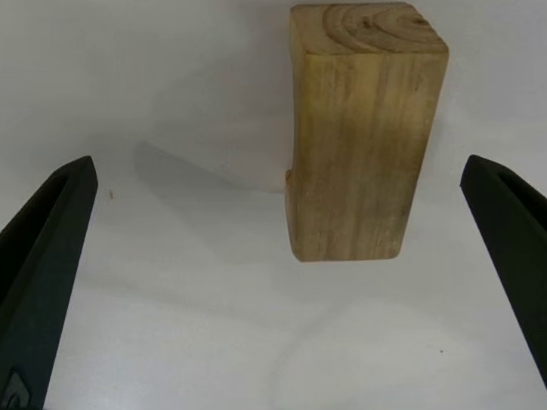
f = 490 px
What's the span of the arched block along its longest direction? Answer: 6.5 cm
Would you mind estimating how wide the arched block is? Answer: 3.0 cm
